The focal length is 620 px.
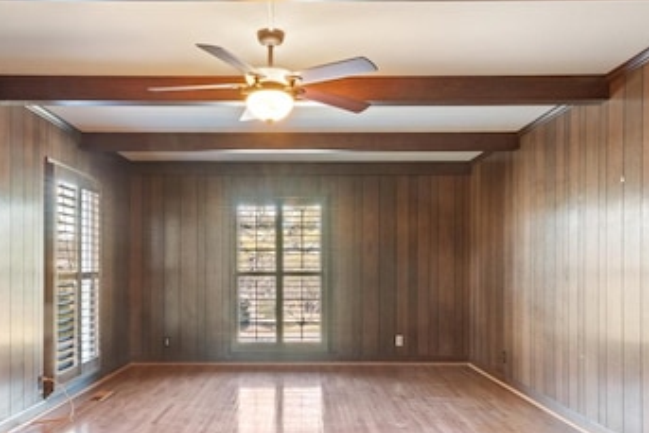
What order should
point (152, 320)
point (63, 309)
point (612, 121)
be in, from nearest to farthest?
point (612, 121)
point (63, 309)
point (152, 320)

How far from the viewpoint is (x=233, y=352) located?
7.78 m

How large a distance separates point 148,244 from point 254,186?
1564 millimetres

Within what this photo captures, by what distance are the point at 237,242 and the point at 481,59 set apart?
4470 millimetres

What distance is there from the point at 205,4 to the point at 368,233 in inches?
206

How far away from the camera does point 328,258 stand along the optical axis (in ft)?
26.3

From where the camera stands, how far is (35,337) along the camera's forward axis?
496cm

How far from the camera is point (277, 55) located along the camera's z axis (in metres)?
4.03

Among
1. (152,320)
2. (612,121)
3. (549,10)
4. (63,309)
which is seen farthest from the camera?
(152,320)

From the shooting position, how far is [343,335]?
26.0 feet

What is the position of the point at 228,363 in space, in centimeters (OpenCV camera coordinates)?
(-124, 188, 765)

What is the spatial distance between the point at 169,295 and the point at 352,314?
238 cm

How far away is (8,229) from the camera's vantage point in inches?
179

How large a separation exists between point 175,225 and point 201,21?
4.79m

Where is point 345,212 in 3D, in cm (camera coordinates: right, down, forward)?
(24, -3, 807)

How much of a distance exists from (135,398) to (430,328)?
397 cm

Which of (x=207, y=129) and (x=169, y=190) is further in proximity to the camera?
(x=169, y=190)

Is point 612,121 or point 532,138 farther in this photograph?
point 532,138

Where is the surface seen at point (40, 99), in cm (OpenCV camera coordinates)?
(-206, -85, 438)

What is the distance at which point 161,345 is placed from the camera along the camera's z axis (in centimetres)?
771

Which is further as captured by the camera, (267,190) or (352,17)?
(267,190)

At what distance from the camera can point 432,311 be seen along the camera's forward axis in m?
8.07

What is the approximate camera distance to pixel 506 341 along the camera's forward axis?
22.4 ft
